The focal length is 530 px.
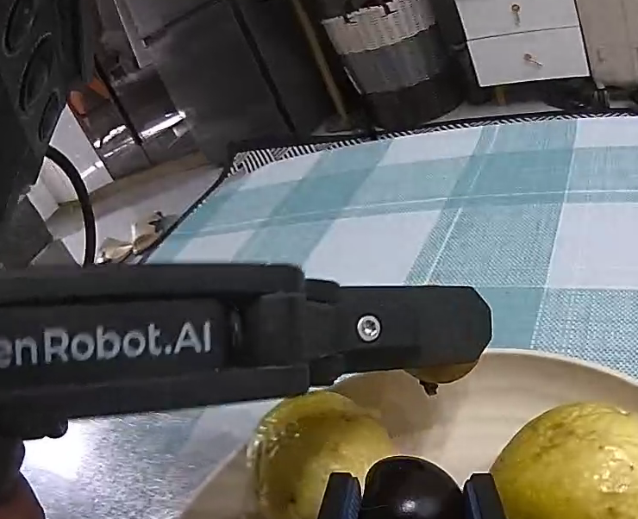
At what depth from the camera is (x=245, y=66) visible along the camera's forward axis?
1903 millimetres

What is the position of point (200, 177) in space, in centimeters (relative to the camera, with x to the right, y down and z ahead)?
(-52.7, -37.4, 229.7)

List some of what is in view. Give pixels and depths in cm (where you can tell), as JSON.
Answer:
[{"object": "small dark purple fruit", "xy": [413, 513], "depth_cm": 10.3}, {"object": "brown fruit", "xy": [446, 375]}]

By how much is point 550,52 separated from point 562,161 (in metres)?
1.374

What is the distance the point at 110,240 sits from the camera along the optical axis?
81.27 inches

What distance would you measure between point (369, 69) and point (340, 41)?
0.140 metres

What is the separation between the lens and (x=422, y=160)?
0.381 meters

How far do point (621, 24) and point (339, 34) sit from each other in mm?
891

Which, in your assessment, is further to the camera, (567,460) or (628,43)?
(628,43)

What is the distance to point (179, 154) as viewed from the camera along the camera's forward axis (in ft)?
8.277

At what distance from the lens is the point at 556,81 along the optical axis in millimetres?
1543

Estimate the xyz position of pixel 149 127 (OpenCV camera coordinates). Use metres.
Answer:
(-0.879, -0.700, 2.584)

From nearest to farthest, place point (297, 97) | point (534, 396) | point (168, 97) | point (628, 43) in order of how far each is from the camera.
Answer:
point (534, 396)
point (628, 43)
point (297, 97)
point (168, 97)

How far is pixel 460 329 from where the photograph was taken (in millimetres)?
112

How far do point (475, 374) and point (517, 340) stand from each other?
0.042m

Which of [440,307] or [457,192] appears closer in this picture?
[440,307]

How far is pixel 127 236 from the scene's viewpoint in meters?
2.045

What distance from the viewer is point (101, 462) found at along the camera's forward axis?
0.252 metres
